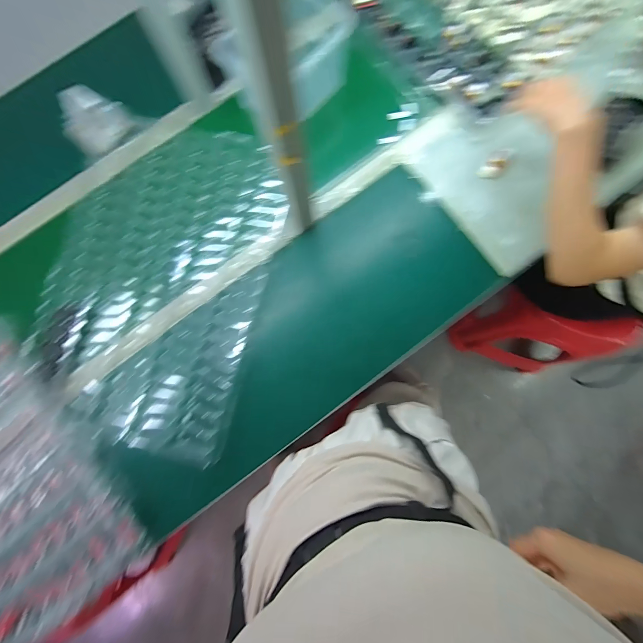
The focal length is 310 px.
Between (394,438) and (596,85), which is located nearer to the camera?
(394,438)

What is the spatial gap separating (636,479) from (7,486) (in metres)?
1.849

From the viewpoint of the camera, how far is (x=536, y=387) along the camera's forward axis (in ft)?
4.338

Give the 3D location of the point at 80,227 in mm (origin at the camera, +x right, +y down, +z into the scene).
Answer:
(-457, -177, 578)

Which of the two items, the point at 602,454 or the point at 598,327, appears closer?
the point at 598,327

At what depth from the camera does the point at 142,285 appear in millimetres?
584

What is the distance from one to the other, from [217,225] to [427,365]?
1.017 meters

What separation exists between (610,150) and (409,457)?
66.9cm

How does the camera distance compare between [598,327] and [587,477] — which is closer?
[598,327]

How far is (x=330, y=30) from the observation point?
0.564 m

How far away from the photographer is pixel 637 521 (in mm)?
1122

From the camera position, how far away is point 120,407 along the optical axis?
55.0 cm

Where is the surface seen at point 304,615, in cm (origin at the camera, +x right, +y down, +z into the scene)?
(-1.2, 20.4, 21.2)

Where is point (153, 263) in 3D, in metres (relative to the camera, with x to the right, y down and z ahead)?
(-0.326, -0.112, 0.592)

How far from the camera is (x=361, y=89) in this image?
0.628 m

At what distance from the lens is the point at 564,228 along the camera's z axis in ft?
1.540

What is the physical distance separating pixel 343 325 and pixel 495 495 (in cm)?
101.9

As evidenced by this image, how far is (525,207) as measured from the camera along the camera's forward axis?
1.983ft

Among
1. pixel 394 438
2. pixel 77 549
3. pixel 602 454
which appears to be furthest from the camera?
pixel 602 454

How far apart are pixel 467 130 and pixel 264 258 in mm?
462

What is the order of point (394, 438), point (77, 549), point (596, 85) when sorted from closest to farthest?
point (394, 438) < point (77, 549) < point (596, 85)

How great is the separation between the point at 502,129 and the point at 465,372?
92.8cm

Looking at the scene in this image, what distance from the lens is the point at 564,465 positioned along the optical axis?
1.236m
